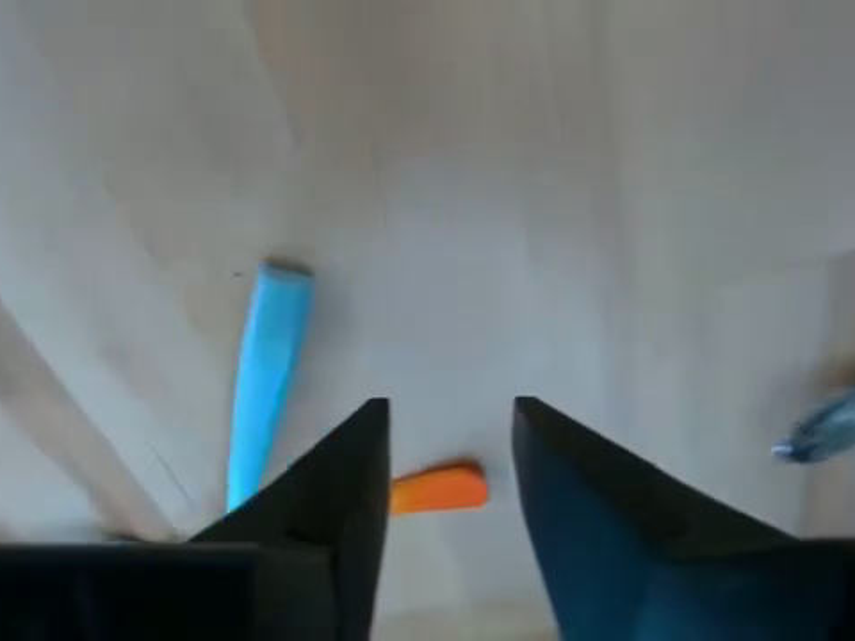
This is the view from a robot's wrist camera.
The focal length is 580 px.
To list the light blue handle at column 264, row 385 after the orange handle at column 437, row 488 when naming things across the image from one edge to the other, which edge, right or left, do you begin at?
(1) left
(2) right
-> (2) right
If the light blue handle at column 264, row 385 tows the orange handle at column 437, row 488 behind it, which way is the pair heading in the image, left or right?
(1) right
(2) left
-> (2) left
